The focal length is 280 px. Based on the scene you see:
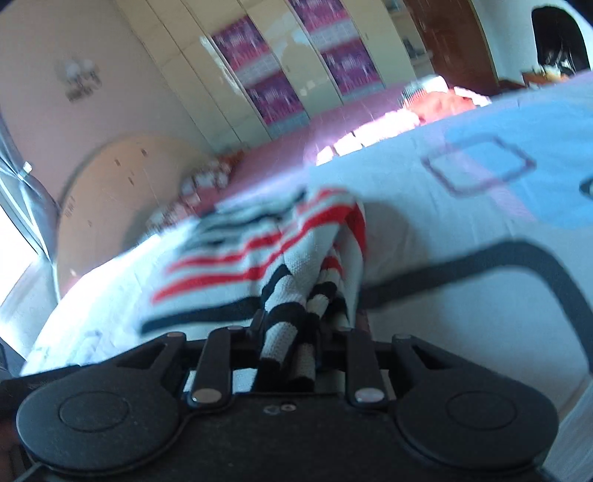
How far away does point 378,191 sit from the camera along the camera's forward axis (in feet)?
0.979

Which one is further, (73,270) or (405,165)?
(73,270)

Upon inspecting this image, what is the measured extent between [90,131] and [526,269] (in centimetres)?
204.4

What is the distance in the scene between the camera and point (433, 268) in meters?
0.190

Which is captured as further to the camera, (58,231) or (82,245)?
(82,245)

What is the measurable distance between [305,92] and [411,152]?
7.501 ft

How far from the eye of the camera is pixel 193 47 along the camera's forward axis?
191.0 cm

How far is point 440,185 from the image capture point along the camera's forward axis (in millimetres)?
253

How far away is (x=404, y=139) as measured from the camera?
365 mm

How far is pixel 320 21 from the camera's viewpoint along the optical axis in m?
1.733

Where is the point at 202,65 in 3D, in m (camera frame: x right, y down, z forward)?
(-0.820, -1.739, 2.035)

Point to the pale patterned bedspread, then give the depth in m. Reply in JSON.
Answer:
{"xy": [463, 230], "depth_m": 0.199}

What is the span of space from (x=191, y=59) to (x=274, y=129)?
1.095 meters

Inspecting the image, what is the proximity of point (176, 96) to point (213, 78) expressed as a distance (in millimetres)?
420

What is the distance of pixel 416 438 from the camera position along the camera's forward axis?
0.141 ft

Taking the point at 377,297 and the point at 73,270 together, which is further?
the point at 73,270

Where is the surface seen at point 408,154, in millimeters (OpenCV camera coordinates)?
(157, -130, 326)

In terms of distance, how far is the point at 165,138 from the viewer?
190.7 centimetres
